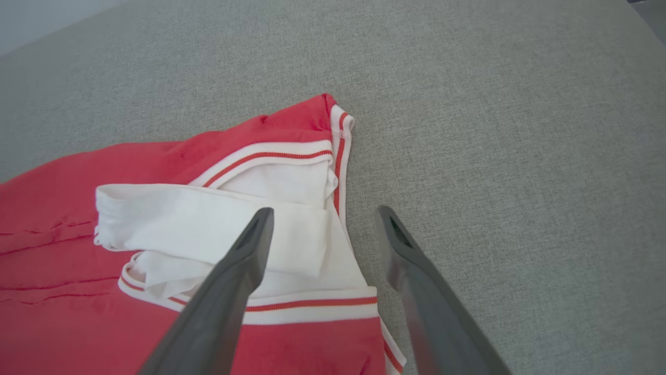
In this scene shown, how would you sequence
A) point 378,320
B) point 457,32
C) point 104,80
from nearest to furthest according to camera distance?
point 378,320 < point 457,32 < point 104,80

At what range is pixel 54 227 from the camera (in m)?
0.182

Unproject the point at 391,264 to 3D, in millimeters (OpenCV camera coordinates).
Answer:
(20, 20, 88)

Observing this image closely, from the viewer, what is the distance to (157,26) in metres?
0.251

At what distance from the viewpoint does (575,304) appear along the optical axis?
142mm

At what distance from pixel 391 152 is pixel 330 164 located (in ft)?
0.143

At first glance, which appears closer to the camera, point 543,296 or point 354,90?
point 543,296

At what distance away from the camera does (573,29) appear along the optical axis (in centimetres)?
18.7

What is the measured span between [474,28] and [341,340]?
0.243 meters

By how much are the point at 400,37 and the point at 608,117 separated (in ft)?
0.512

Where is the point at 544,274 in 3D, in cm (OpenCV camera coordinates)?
(12.3, 4.0, 14.6)

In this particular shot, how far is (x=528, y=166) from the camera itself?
16.1cm

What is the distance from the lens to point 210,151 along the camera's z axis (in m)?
0.175

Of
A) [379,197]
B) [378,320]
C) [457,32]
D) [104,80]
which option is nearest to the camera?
[378,320]

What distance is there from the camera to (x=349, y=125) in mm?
166

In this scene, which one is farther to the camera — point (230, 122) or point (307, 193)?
point (230, 122)

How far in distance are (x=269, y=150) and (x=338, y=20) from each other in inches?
5.49

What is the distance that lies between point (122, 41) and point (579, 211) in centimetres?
41.9

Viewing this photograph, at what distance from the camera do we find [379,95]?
186mm

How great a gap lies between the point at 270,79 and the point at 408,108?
109 millimetres

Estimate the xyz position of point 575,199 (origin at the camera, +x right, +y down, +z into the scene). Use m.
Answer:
(0.149, -0.005, 0.153)

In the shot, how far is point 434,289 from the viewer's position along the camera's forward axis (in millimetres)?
71

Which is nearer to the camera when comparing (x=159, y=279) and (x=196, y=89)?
(x=159, y=279)
